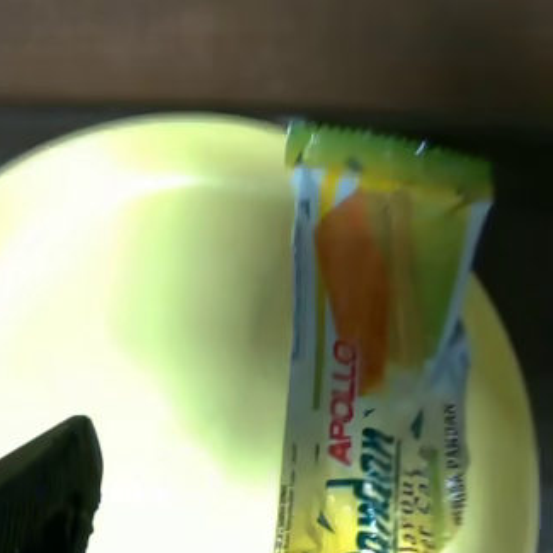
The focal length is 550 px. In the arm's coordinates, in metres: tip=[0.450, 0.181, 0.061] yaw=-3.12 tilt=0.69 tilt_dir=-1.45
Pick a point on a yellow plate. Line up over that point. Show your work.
Yellow plate: pixel (85, 298)
Where the gripper would land: (331, 445)
Gap right in the image ~ -0.079 m
Gap up in the image ~ 0.043 m
Image right, in the arm's axes = (cos(yaw), sin(yaw)) = (cos(-3.12), sin(-3.12)) = (-1.000, -0.022)
Image up, in the arm's axes = (-sin(yaw), cos(yaw)) = (0.022, -1.000)
Move = gap right * image right + gap up * image up = -0.079 * (-1.000, -0.022) + 0.043 * (0.022, -1.000) = (0.080, -0.041) m
New position = tip + move = (0.450, 0.181) + (0.080, -0.041) = (0.530, 0.140) m
Distance to move = sqrt(0.080**2 + (-0.041)**2) = 0.090 m
Lined up before the move (within 0.02 m)? 0.090 >= 0.02, so no
